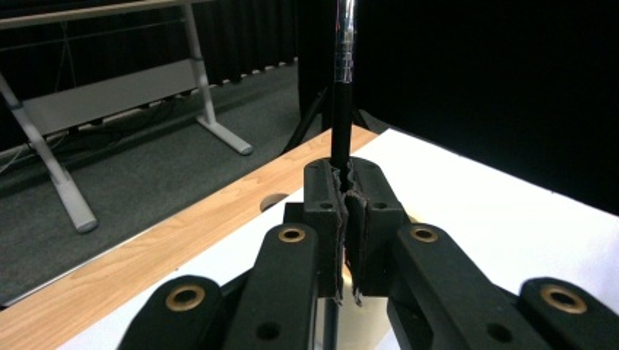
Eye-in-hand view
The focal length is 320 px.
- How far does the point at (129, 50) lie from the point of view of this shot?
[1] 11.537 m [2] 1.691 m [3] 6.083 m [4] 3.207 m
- 2
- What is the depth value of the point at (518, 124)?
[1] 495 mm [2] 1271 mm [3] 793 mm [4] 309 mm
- 3
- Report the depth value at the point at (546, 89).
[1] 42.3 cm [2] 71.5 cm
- 2
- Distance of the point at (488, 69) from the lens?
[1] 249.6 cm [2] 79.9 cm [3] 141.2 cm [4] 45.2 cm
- 2
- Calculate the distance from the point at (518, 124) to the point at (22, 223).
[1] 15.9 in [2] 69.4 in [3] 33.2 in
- 2
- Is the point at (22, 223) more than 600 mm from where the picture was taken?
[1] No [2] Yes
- 2
